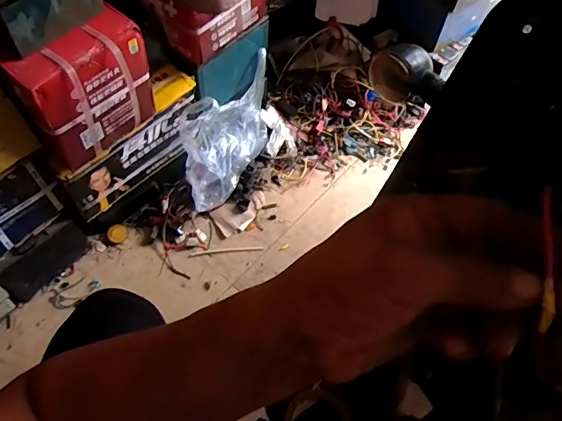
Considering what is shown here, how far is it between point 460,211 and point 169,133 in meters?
0.756

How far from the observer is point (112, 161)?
0.829 m

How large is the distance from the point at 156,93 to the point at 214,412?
26.39 inches

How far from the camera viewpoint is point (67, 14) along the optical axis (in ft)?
1.954

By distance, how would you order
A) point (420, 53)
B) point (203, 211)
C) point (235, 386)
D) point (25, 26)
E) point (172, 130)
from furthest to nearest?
1. point (203, 211)
2. point (172, 130)
3. point (25, 26)
4. point (420, 53)
5. point (235, 386)

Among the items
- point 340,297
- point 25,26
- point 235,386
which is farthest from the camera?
point 25,26

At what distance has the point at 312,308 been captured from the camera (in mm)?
226

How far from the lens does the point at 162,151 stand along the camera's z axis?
3.041 ft

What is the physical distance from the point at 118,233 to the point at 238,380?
2.697 feet

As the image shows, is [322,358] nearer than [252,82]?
Yes

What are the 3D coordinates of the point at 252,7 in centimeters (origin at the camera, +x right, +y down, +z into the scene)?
(-5.6, -40.7, 85.4)

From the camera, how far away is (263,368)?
0.246 metres

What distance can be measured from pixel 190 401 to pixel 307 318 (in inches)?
3.46

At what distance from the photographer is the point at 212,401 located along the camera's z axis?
0.841ft

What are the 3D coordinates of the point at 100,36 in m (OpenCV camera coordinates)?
(-0.262, -0.251, 0.605)

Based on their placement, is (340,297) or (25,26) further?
(25,26)

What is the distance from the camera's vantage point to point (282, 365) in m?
0.243

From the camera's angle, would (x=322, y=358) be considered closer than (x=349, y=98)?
Yes

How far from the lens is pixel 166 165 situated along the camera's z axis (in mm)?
971

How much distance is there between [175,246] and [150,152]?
8.66 inches

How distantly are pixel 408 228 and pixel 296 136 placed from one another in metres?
0.926

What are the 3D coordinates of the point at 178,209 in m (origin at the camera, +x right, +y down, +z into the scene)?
(-0.238, -0.004, 1.017)

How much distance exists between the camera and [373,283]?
0.703 feet
